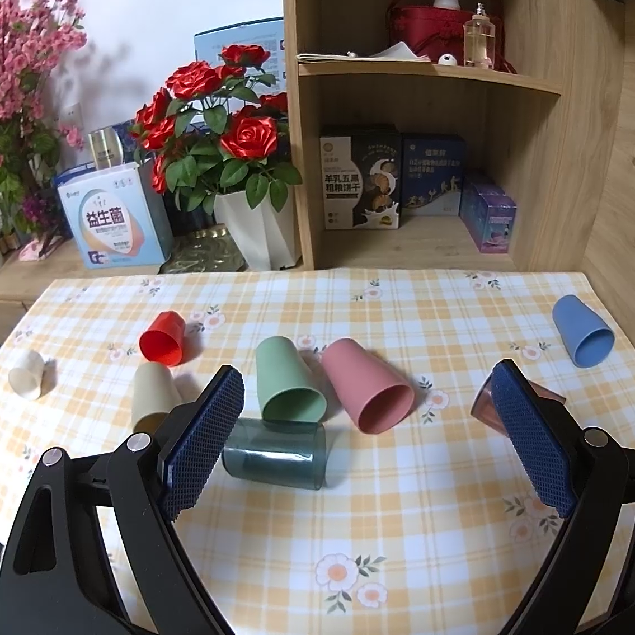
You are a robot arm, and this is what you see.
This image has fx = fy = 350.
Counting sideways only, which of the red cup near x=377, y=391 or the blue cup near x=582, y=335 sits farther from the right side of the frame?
the red cup
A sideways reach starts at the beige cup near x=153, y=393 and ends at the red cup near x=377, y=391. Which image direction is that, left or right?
right
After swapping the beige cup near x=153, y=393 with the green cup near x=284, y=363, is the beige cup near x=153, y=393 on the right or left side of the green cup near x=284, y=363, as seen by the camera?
right
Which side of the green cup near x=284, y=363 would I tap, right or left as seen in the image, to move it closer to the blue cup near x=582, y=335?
left
